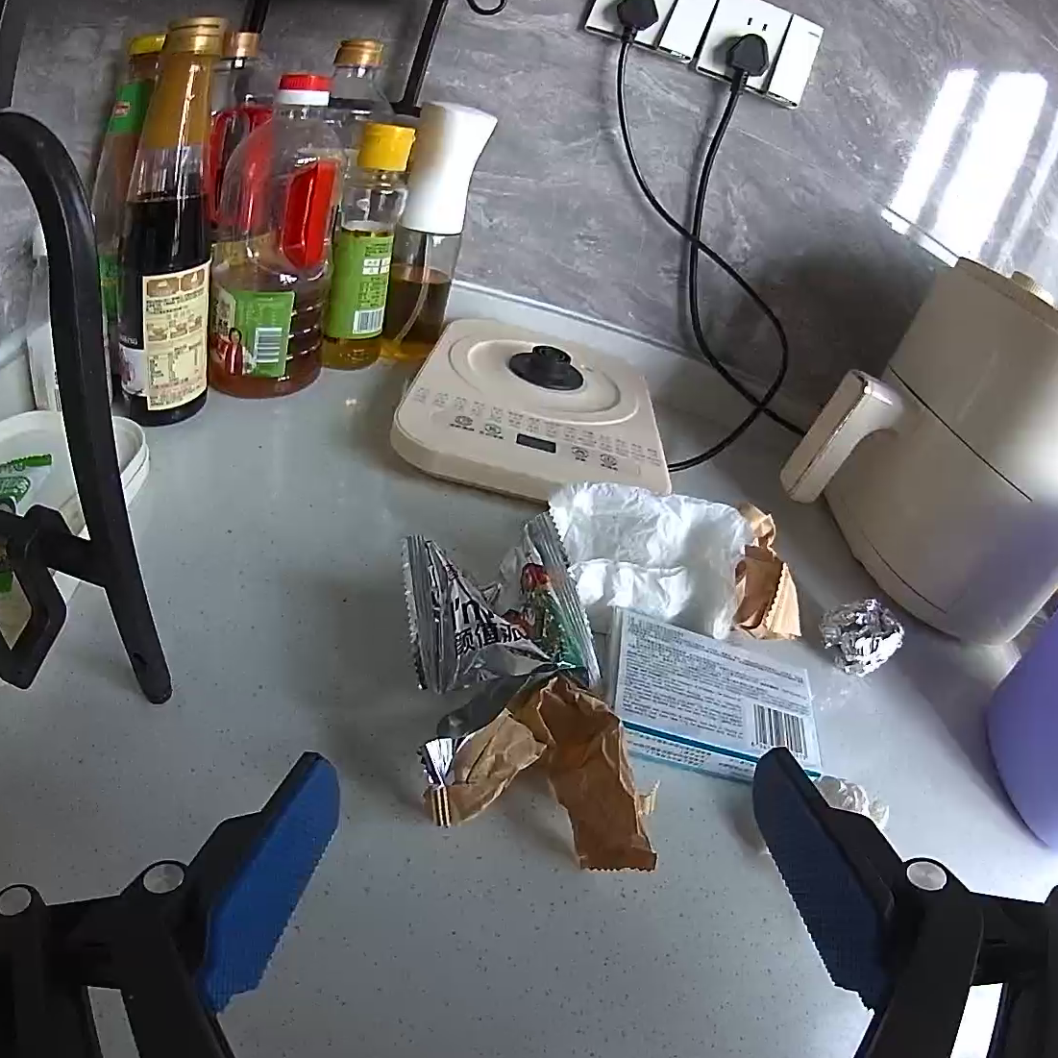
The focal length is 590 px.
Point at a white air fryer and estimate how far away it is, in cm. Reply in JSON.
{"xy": [967, 471], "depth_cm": 31.4}
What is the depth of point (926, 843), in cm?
24.8
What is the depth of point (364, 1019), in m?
0.144
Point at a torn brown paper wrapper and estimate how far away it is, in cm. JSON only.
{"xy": [764, 584], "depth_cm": 25.2}
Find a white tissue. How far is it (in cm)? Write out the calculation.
Location: (652, 553)
Edges: (567, 554), (735, 565)
Size in pixels = √((735 - 567)² + (565 - 554)²) = 168 px
Physical size ≈ 7.8 cm
Distance from the camera = focal length × physical size / size in pixels = 590 × 7.8 / 168 = 27.4 cm
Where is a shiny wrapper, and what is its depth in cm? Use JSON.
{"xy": [860, 631], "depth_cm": 30.4}
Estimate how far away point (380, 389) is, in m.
0.396
